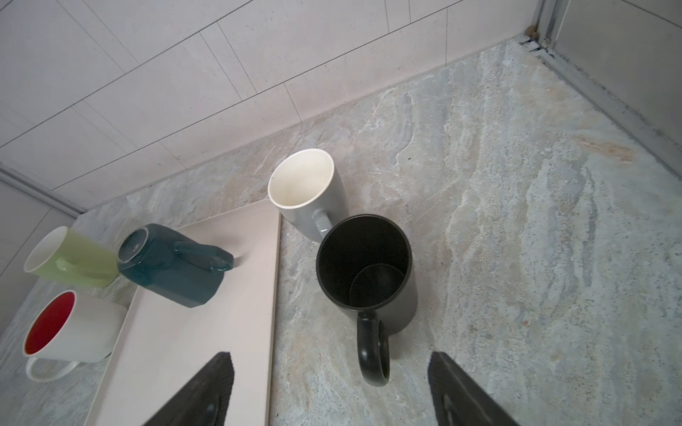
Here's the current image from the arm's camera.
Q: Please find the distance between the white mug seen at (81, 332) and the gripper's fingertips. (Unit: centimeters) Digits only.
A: 44.4
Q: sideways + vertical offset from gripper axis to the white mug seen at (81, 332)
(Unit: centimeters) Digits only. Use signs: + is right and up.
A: [-35.9, -19.2]
